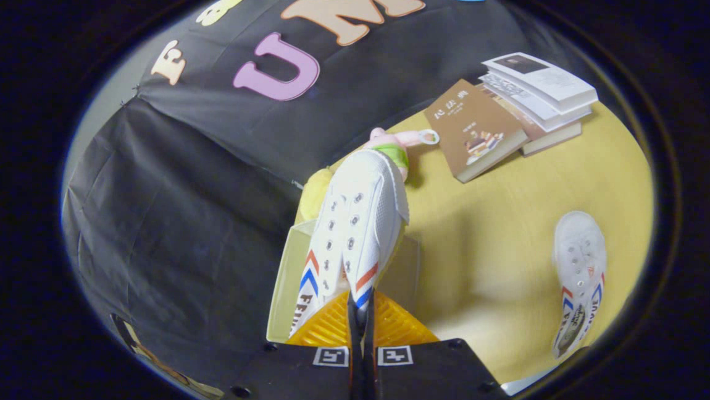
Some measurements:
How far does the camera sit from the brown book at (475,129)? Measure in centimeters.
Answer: 31.9
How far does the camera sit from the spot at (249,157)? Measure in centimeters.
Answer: 90.5
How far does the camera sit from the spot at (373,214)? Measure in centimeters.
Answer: 12.6
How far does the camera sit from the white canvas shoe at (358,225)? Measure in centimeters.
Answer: 13.0
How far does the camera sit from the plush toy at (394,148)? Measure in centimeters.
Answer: 41.8
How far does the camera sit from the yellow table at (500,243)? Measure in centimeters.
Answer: 25.1
